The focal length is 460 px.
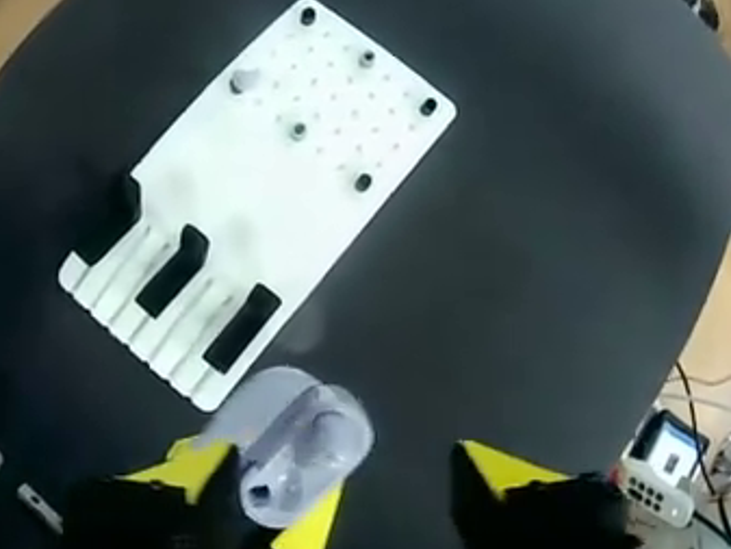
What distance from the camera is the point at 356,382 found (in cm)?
32.9

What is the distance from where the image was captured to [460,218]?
344 millimetres

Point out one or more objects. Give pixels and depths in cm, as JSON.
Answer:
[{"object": "case", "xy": [289, 443], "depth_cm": 12.7}]

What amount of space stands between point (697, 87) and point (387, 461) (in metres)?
0.52

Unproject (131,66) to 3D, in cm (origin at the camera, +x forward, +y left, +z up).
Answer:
(30.6, 18.7, 16.8)

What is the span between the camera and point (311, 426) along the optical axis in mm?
129

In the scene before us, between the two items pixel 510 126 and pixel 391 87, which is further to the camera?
pixel 510 126

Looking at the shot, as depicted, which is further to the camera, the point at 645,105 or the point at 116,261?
the point at 645,105

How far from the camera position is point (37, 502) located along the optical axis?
12.7 cm

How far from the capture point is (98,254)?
0.897ft

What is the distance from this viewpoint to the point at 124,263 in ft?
0.97

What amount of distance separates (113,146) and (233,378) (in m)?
0.20

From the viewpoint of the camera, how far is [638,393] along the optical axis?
1.217ft

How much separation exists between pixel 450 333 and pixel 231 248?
0.565ft

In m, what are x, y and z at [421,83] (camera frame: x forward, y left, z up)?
(0.336, -0.044, 0.149)

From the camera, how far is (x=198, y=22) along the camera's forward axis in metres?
0.31

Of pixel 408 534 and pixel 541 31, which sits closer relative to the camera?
pixel 408 534

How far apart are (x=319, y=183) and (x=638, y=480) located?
0.52 metres
